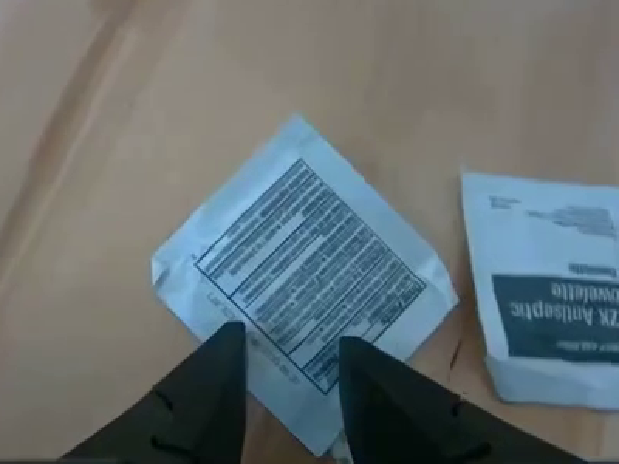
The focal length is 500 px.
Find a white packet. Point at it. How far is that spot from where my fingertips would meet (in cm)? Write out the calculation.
Where the fingertips would meet: at (290, 356), depth ≈ 11.0 cm
White packet: at (557, 234), depth ≈ 12.3 cm
Forward = object depth - fingertip depth = 12.3 - 11.0 = 1.3 cm
Right of the fingertips ≈ 6.7 cm
Down from the fingertips ≈ -2.8 cm
Total distance = sqrt(forward^2 + right^2 + down^2) = sqrt(1.3^2 + 6.7^2 + (-2.8)^2) = 7.4 cm
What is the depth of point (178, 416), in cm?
6.9
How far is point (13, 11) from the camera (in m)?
0.121
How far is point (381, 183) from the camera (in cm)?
12.1
